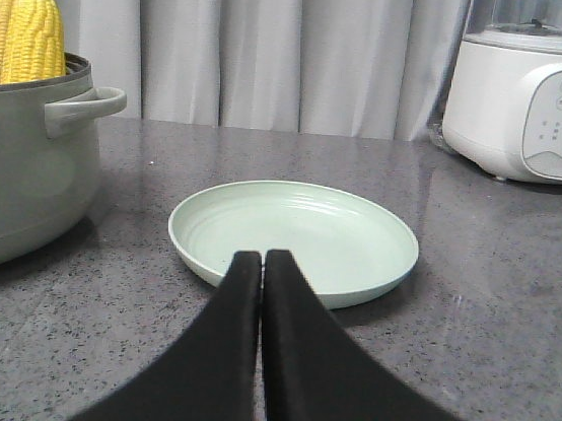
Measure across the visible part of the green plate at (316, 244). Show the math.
Actual size ≈ 19.4 cm
Opposite edges: (170, 216), (414, 264)
Size in the image = √((414 - 170)² + (264 - 216)²) = 249 px
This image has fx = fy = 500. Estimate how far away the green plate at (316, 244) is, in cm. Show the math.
Distance = focal length · actual size / size in the image = 500 · 19.4 / 249 = 39.0 cm
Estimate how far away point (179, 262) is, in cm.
40.2
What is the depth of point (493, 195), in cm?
60.9
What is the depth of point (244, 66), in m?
0.806
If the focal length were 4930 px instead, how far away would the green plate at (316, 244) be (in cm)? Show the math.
Distance = focal length · actual size / size in the image = 4930 · 19.4 / 249 = 384.1 cm
